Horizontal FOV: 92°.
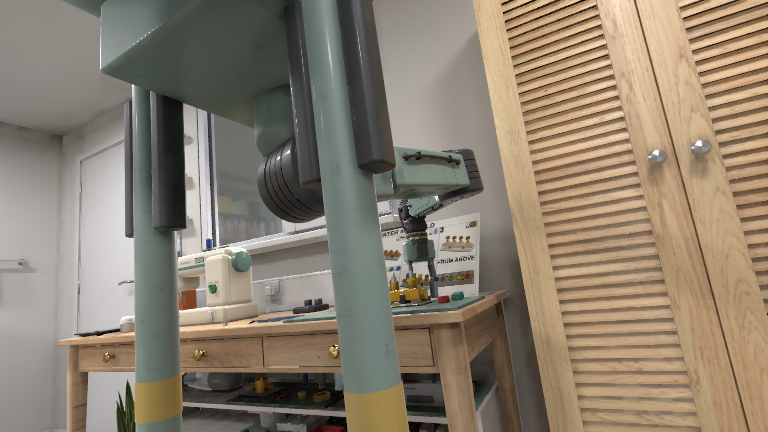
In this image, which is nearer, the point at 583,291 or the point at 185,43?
the point at 185,43

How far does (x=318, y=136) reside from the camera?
300 mm

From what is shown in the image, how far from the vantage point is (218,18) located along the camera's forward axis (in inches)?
12.80

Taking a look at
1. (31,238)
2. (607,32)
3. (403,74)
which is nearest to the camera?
(607,32)

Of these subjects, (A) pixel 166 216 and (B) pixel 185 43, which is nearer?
(B) pixel 185 43

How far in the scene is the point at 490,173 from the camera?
137.3 cm

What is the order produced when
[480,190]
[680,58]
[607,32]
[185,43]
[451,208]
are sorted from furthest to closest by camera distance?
[451,208]
[607,32]
[680,58]
[480,190]
[185,43]

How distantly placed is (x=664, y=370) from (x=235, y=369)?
1.075 meters

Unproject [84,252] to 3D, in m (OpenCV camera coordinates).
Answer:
(-2.151, 0.262, 2.674)

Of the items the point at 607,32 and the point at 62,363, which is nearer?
the point at 607,32

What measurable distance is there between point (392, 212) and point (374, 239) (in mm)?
1271

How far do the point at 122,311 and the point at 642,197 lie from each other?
9.223 ft

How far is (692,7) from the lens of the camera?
805 mm

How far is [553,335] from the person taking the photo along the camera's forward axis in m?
0.859

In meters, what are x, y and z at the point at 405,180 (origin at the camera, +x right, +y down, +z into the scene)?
(0.032, -0.052, 0.549)

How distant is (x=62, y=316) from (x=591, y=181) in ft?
11.453

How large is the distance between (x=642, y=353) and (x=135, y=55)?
3.260 feet

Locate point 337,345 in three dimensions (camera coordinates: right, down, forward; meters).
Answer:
(-0.117, 0.327, 0.940)

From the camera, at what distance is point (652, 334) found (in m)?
0.782

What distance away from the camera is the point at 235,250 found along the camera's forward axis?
55.52 inches

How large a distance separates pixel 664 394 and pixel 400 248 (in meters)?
0.810

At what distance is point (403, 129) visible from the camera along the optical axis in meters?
1.560

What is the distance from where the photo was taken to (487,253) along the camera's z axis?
1.350 meters
